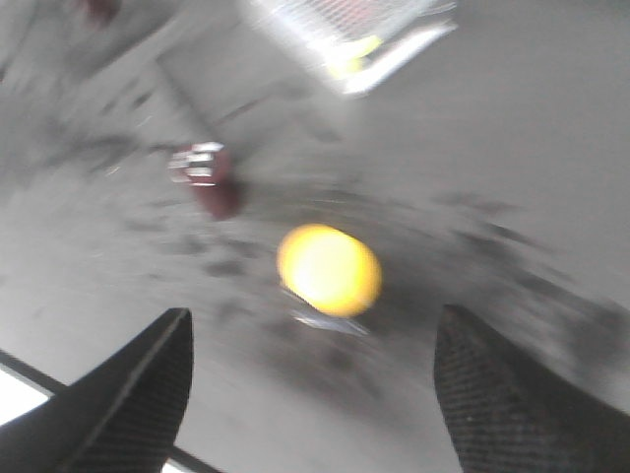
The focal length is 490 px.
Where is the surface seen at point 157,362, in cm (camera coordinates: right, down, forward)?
(-3.0, 2.7, 9.2)

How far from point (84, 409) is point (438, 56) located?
362 mm

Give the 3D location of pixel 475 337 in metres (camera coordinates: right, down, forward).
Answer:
(0.033, 0.024, 0.099)

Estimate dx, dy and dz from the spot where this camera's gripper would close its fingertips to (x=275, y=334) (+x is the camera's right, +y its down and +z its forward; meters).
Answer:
(-0.024, 0.040, 0.177)

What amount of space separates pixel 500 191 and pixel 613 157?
0.272 feet

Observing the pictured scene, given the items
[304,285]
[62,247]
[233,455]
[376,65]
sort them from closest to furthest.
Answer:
[304,285] → [233,455] → [62,247] → [376,65]

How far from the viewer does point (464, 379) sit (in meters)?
0.10

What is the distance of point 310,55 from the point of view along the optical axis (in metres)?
0.38

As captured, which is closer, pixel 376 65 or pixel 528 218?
pixel 528 218

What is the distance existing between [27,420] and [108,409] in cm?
1.1

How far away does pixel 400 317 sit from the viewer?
11.77 inches

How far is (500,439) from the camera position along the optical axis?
85 mm

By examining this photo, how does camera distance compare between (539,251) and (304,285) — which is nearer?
(304,285)

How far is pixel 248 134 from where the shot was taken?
0.35 metres

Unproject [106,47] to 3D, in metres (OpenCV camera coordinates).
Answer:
(-0.166, -0.138, 0.393)

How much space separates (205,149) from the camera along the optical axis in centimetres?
29.2

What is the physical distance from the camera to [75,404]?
76 mm

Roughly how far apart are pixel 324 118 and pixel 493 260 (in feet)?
0.50

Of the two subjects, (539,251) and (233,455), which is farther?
(539,251)

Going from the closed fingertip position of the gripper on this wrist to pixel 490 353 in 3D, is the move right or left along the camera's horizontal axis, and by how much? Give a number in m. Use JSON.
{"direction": "right", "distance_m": 0.033}

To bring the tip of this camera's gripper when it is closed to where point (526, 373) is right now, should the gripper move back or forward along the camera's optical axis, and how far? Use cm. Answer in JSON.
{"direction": "back", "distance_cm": 3.4}

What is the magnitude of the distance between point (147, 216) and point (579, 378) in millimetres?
285

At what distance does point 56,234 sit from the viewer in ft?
1.08

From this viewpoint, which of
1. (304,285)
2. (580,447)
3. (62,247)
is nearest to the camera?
(580,447)

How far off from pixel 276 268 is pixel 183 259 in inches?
2.41

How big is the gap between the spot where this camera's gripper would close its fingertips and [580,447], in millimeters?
66

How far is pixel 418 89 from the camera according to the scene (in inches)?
14.37
